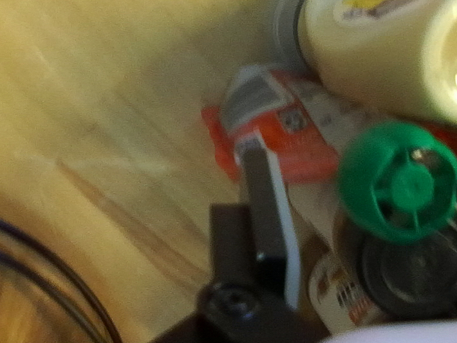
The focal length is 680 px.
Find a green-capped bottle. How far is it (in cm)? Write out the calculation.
Location: (399, 181)
Opposite edges: (347, 148), (451, 218)
Apparent size = √((451 - 347)² + (218 - 148)²) = 125 px
Real size ≈ 3.3 cm
Depth = focal length × real size / apparent size = 680 × 3.3 / 125 = 18.0 cm
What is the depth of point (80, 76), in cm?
30.3
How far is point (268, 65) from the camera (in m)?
0.303
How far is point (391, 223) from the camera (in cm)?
17.9
